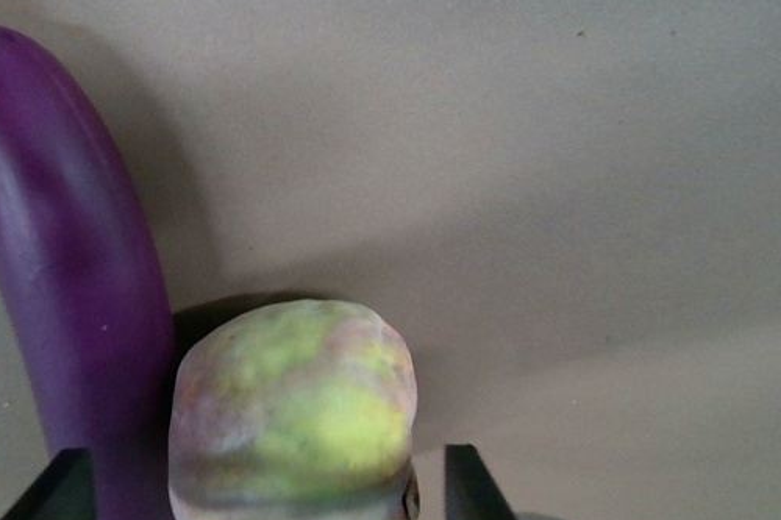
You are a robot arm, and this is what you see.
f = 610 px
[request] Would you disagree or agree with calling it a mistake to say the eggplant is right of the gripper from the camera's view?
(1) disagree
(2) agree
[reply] 2
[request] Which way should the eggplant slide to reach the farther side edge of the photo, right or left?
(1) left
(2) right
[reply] 2
